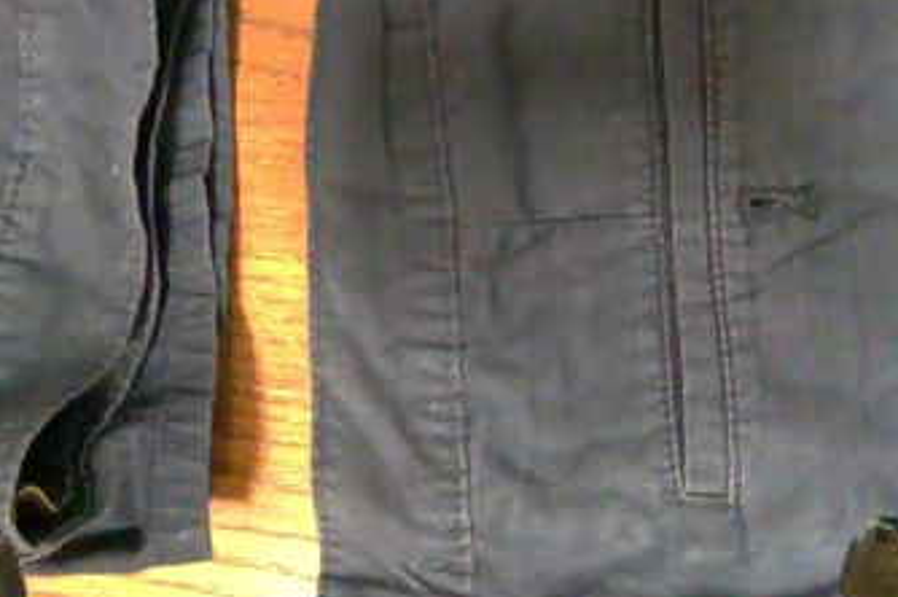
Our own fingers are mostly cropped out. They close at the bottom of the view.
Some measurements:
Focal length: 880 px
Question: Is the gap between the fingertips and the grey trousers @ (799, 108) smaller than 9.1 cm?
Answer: No

